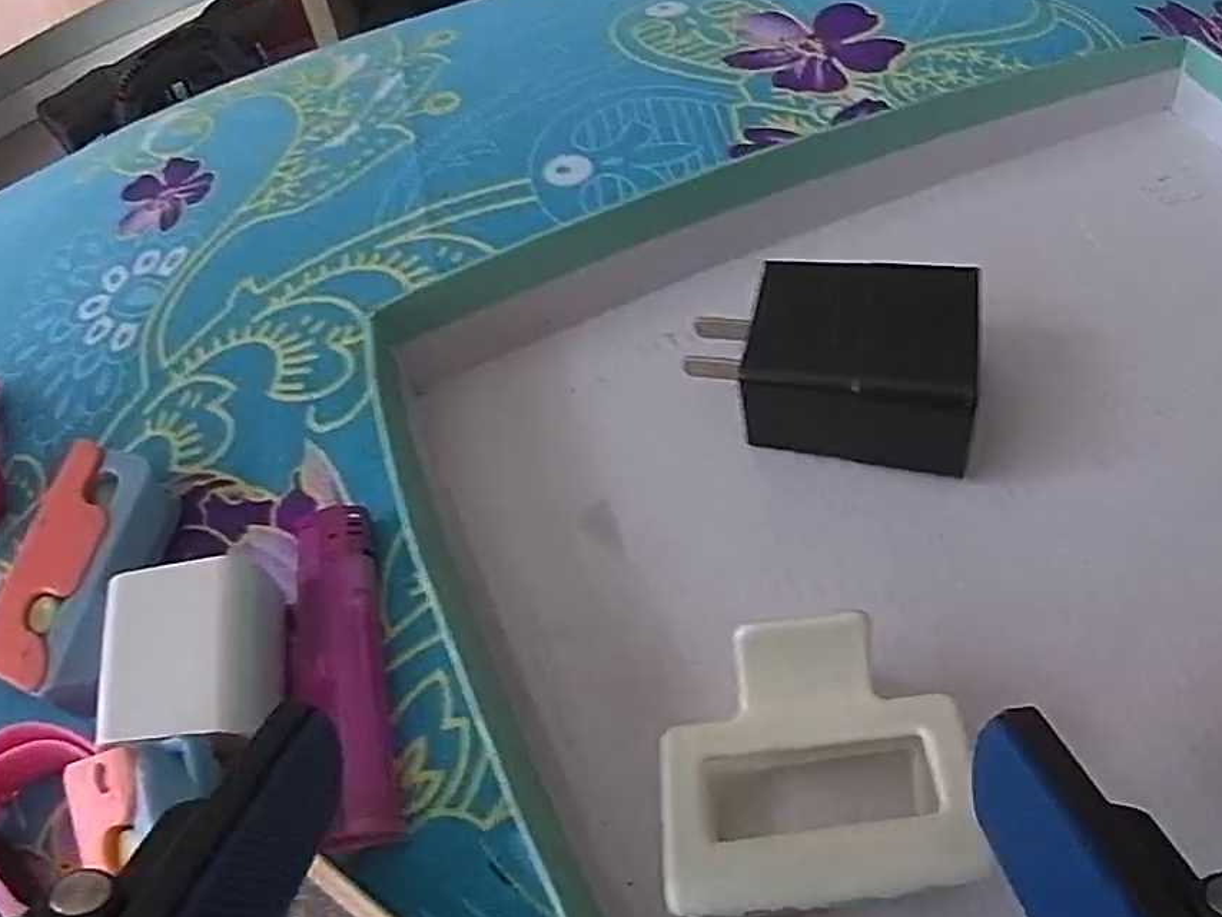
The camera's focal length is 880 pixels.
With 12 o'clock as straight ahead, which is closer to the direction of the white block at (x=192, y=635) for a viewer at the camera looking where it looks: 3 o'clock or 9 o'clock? 9 o'clock
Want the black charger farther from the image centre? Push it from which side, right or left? left
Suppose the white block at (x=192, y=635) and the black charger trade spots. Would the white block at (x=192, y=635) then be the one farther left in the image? no
